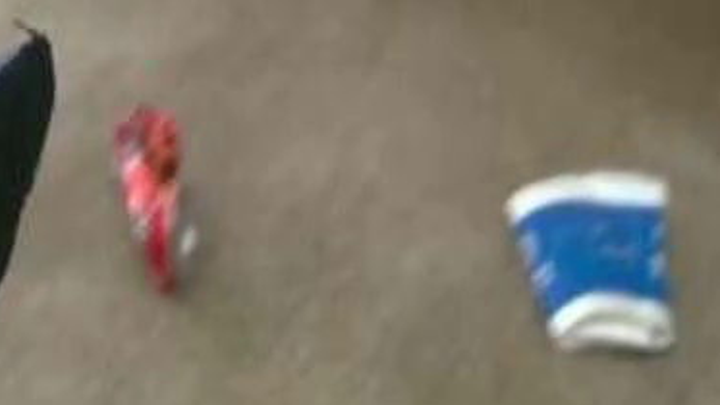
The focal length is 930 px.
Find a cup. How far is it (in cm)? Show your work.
Position in the image: (601, 257)
Endpoints: (586, 175), (594, 348)
Span in the image = √((594 - 586)² + (348 - 175)²) = 173 px
Real span ≈ 11.3 cm
Depth = focal length × real span / span in the image = 930 × 11.3 / 173 = 60.7 cm
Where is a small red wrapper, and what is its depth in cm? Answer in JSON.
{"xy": [153, 189], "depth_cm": 65.8}
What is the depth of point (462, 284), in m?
0.635
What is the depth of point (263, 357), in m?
0.593
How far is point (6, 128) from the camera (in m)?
0.115
